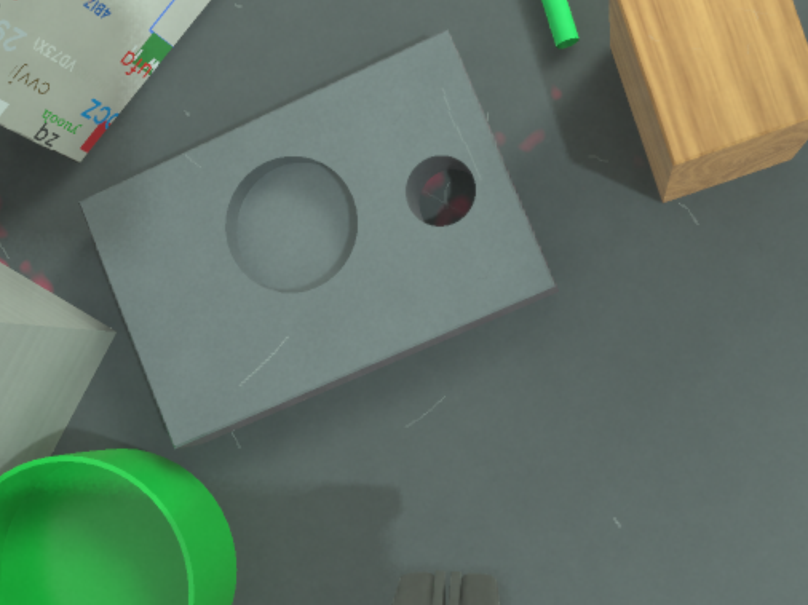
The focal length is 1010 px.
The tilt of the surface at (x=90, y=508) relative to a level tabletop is 0°.
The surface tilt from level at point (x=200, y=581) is 89°.
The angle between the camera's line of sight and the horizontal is 77°.
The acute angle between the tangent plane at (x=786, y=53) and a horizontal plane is 0°.
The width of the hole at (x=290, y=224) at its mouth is 0.03 m.
